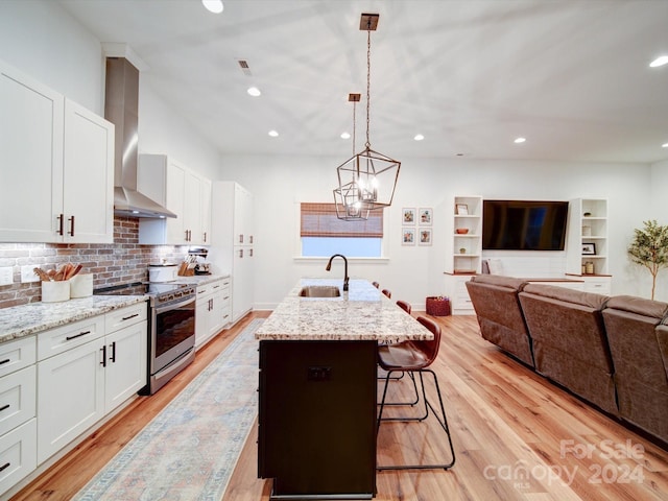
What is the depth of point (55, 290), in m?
2.086
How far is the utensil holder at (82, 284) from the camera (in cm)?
226.0
